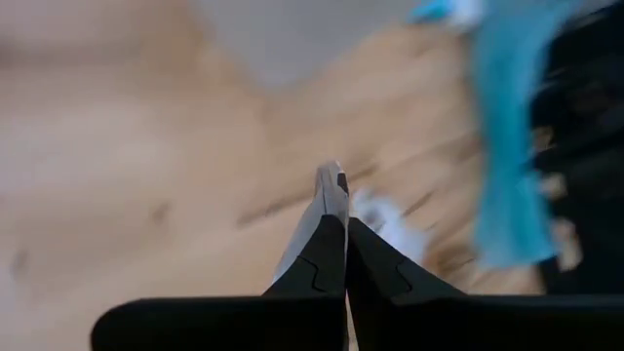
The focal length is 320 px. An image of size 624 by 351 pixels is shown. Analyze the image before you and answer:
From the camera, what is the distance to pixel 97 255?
0.24 metres

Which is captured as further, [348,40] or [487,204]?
[487,204]

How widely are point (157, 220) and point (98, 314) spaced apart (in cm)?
7.9

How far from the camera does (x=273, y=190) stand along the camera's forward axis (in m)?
0.32

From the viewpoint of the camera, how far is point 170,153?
0.893 ft

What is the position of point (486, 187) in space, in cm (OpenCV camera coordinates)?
(29.0, 1.5, 53.2)

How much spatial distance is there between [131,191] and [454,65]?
1.627 ft

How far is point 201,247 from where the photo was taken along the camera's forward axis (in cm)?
27.9

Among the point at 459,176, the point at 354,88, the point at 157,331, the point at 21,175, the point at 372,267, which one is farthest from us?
the point at 459,176

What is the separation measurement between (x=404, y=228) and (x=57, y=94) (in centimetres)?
38.3

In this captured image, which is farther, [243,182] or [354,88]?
[354,88]

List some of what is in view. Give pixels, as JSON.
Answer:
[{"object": "small pale scrap", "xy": [330, 180]}]

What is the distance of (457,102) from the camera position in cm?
50.6

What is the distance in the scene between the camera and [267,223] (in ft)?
1.03

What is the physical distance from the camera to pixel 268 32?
332 mm

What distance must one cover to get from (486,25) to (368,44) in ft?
0.86

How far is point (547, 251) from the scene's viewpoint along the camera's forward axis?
0.49 metres

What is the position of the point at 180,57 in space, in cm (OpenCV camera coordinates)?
(-12.1, -11.0, 28.4)
